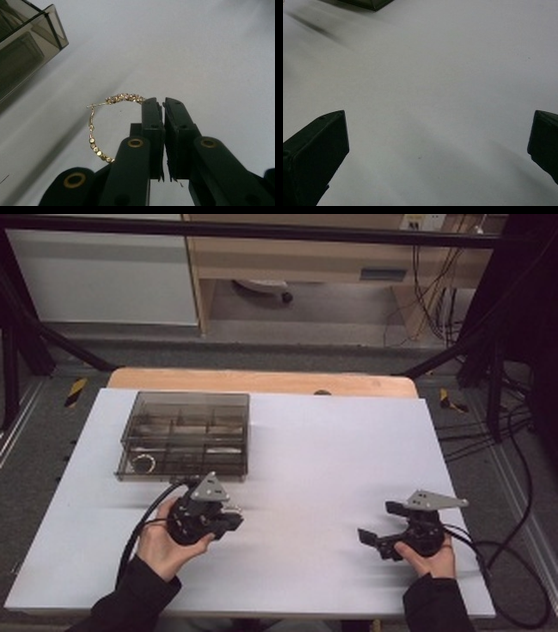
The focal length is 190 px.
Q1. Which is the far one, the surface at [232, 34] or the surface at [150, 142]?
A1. The surface at [232, 34]

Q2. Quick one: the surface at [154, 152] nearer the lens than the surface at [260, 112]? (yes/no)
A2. Yes

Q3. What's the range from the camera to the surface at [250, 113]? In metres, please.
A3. About 0.185 meters

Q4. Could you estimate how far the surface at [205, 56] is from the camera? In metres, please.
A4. About 0.213 meters

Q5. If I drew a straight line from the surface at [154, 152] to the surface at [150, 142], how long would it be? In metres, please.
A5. About 0.005 meters

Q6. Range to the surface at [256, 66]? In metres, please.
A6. About 0.210 meters

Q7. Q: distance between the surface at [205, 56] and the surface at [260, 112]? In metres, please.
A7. About 0.084 meters

